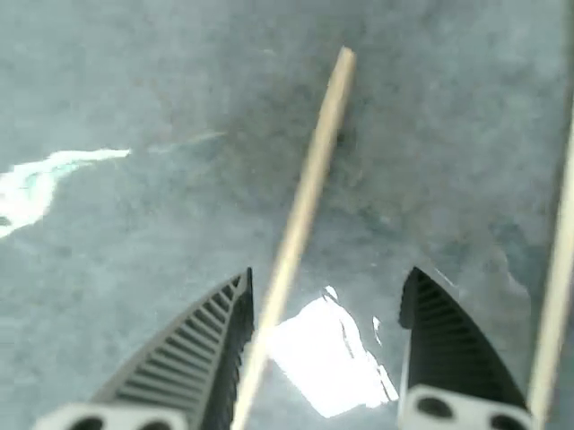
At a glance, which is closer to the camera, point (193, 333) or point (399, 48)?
point (193, 333)

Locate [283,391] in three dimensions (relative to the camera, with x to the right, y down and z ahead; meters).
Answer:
(0.002, 0.070, 0.158)

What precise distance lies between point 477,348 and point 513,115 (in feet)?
0.25

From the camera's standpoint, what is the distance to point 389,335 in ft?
0.49

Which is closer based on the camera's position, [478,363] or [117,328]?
[478,363]

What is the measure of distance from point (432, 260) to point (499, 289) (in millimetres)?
24

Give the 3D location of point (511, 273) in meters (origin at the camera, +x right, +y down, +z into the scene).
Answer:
(0.076, 0.020, 0.134)

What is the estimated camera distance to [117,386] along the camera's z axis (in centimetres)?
8.1

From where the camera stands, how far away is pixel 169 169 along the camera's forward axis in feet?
0.47

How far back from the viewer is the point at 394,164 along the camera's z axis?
13.4cm

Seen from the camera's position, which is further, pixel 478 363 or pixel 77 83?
pixel 77 83

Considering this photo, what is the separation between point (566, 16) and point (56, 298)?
19.9cm

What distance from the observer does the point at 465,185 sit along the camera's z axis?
131 mm

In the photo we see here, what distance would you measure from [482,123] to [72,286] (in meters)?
0.15

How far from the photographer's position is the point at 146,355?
0.295 ft

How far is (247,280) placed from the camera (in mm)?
120

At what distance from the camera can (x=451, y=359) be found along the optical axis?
0.284 feet

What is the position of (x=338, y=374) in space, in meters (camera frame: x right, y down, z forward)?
(0.022, 0.062, 0.156)

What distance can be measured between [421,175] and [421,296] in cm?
4.3

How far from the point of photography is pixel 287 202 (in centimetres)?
14.4

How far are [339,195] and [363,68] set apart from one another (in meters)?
0.04
